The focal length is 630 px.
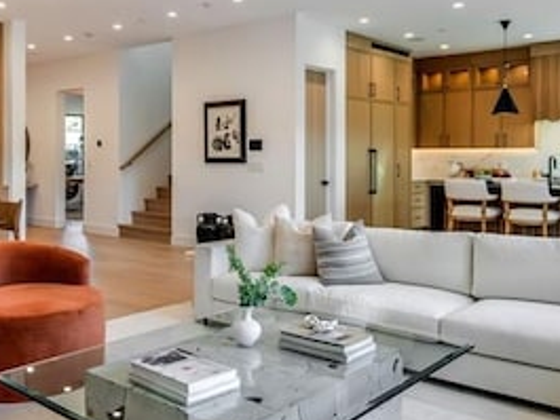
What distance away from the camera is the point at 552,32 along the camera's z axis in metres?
9.59

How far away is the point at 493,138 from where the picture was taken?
432 inches

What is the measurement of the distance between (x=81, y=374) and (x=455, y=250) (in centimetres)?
256

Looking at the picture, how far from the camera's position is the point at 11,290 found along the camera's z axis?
3.52 m

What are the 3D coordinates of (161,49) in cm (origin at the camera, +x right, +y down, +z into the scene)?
(-208, -281, 1059)

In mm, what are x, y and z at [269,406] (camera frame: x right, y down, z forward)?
(-55, 668, 2252)

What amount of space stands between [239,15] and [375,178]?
10.9 ft

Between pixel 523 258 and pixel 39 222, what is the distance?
345 inches

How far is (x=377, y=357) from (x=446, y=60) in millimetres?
9442

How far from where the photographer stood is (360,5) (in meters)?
7.45

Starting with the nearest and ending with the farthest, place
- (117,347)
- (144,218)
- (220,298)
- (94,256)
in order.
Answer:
(117,347) < (220,298) < (94,256) < (144,218)

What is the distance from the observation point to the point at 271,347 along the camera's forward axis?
2920mm

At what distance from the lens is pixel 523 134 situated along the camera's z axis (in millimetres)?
10761

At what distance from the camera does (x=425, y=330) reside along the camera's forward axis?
366 centimetres

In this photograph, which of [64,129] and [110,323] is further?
[64,129]

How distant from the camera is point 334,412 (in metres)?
2.39

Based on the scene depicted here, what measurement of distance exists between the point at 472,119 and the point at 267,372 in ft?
30.8

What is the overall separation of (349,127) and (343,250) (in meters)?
4.95

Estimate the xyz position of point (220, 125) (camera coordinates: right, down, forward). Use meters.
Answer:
(-0.82, -1.14, 8.33)

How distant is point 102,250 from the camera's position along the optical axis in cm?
825

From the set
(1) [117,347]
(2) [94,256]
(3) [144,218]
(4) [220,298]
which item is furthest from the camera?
(3) [144,218]

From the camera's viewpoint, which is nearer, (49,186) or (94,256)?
(94,256)

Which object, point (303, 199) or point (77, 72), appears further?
point (77, 72)
